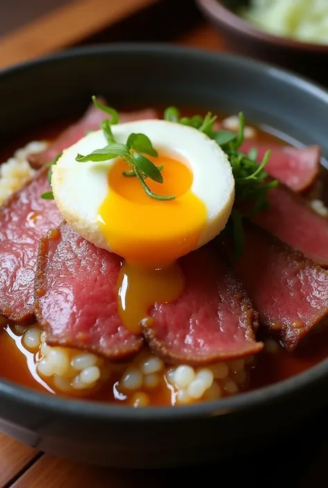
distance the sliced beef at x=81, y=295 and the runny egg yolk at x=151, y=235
distance from the sliced beef at x=81, y=295 to the runny egg yolk at x=151, y=235 is roughly 3 centimeters
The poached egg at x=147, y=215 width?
The poached egg at x=147, y=215 is roughly 6 centimeters across.
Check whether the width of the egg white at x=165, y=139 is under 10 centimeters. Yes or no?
Yes
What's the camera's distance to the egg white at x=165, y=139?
Relative to the camera, the egg white at x=165, y=139 sits at a depth of 30 centimeters.
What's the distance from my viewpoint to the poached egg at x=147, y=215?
The depth of the poached egg at x=147, y=215 is 27 centimeters.
